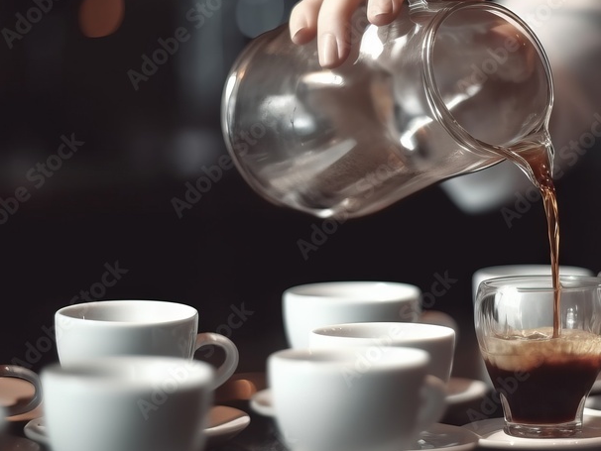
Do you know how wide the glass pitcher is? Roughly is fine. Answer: About 107 mm.
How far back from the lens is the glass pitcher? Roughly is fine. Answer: About 887 mm.
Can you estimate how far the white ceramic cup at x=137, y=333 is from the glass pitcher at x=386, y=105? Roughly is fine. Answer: About 186 mm.
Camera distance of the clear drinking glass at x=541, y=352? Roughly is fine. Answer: About 851 mm.
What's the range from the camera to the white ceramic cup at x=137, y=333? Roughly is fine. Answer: About 814 mm.
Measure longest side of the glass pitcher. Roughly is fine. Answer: About 185 mm.
